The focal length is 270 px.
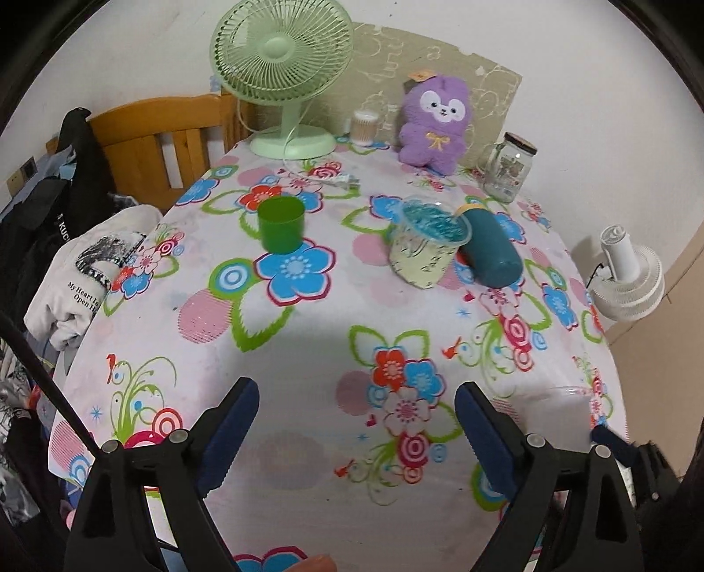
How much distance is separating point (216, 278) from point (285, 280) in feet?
0.247

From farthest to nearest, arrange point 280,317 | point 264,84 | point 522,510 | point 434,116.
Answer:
point 434,116 > point 264,84 > point 280,317 > point 522,510

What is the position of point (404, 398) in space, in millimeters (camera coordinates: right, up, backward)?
(42, -76, -215)

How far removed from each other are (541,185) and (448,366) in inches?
25.32

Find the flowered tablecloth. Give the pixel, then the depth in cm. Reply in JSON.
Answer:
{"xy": [272, 352], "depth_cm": 22.1}

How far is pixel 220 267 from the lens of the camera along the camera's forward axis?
0.870 ft

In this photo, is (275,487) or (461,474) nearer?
(275,487)

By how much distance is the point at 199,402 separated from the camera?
0.183 metres

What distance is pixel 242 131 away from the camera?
0.490 metres

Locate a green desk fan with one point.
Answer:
(281, 75)

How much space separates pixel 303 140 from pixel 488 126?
1.370 ft

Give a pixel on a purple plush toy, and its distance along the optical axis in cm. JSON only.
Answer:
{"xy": [436, 123], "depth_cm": 40.8}

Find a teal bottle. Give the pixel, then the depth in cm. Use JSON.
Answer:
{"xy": [488, 246], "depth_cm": 28.7}

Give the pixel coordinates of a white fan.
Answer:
(629,273)

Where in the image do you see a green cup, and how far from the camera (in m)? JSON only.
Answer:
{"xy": [281, 223], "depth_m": 0.253}

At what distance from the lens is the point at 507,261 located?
27.4cm

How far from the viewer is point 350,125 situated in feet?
1.598

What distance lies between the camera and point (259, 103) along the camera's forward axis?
12.77 inches

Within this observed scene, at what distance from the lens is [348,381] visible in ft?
0.713

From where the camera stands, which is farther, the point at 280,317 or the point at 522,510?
the point at 280,317

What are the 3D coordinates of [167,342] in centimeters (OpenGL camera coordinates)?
(-17.2, -3.3, -20.5)

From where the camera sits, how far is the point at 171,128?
45.7 cm

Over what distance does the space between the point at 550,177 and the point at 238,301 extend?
772mm
